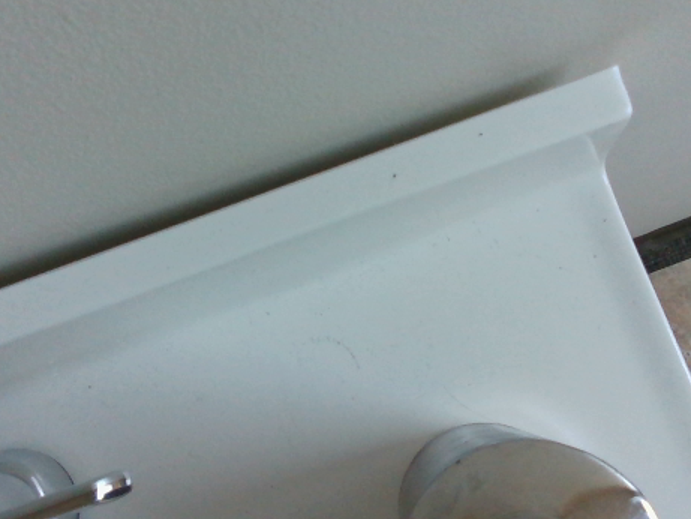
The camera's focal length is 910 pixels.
Along the viewing direction, how far away is the backsplash at (273, 207) (millimeters)? Roughly is fine. Reply in plain English.
Roughly 325 mm from the viewpoint.
Determine the distance from the backsplash at (273, 207) to point (478, 113). Give it in millimeters. Roughly is fine. Reply in plain English.
About 84 mm.
What distance separates point (409, 126) from the camera (millimeters)? Roughly is fine. Reply in plain English.
I'd say 328 mm.
